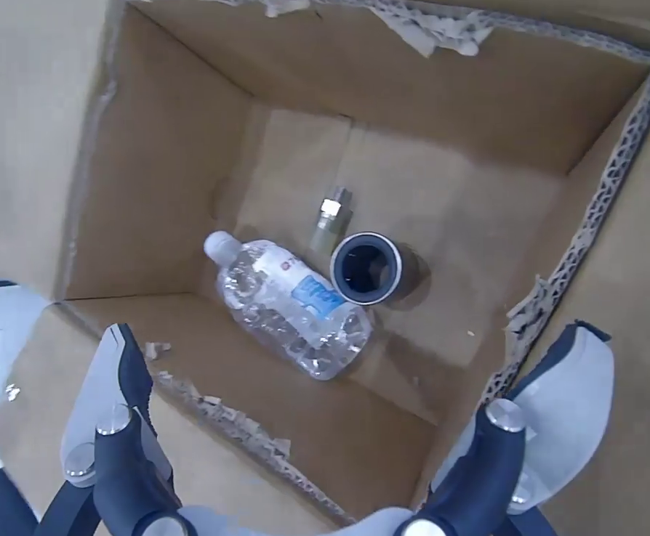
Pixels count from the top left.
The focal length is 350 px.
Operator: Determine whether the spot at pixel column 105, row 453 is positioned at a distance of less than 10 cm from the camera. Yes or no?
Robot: yes
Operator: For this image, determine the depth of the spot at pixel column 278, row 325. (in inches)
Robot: 12.3 in
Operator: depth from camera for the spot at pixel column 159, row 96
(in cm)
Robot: 27.5 cm
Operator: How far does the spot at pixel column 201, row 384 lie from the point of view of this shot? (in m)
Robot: 0.231 m
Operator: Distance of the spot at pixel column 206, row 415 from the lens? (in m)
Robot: 0.203 m
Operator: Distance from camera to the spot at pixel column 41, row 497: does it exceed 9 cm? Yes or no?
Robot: yes
